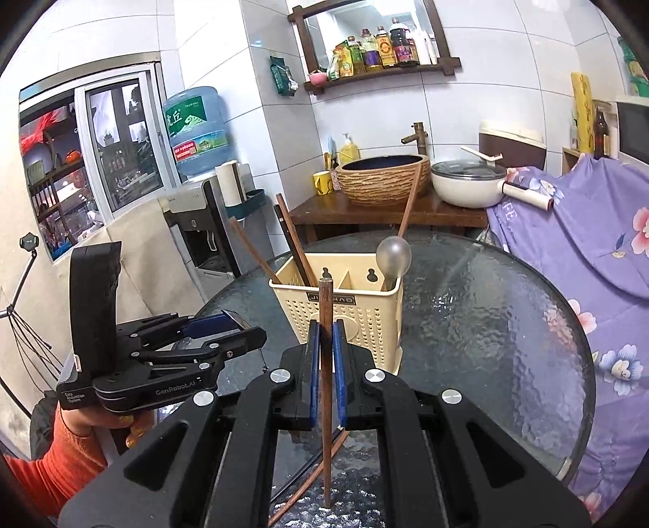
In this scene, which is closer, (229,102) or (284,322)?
(284,322)

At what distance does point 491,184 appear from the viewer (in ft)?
2.023

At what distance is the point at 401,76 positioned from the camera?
34.89 inches

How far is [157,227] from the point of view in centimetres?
99.3

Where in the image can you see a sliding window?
(93, 162)

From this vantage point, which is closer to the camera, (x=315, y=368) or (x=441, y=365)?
(x=315, y=368)

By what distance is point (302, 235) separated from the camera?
1153 mm

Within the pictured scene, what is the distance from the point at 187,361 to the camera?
139 mm

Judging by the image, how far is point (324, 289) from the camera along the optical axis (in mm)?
120

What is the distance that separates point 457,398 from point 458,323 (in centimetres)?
34.4

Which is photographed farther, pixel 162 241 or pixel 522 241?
pixel 162 241

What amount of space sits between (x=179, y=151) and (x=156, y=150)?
0.855ft

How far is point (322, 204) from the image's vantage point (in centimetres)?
105.7

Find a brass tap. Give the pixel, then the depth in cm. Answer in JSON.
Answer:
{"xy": [417, 132], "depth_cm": 93.2}

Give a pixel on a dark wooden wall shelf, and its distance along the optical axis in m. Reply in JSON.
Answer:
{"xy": [381, 70], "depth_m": 0.838}

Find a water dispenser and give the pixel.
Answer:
(194, 190)

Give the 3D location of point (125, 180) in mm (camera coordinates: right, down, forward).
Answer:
(-950, -394, 869)

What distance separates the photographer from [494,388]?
23.6 centimetres

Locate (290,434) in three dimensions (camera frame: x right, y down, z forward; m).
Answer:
(-0.042, 0.215, 0.257)

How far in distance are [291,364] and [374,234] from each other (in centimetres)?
63.9

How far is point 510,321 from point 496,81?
42.43 inches
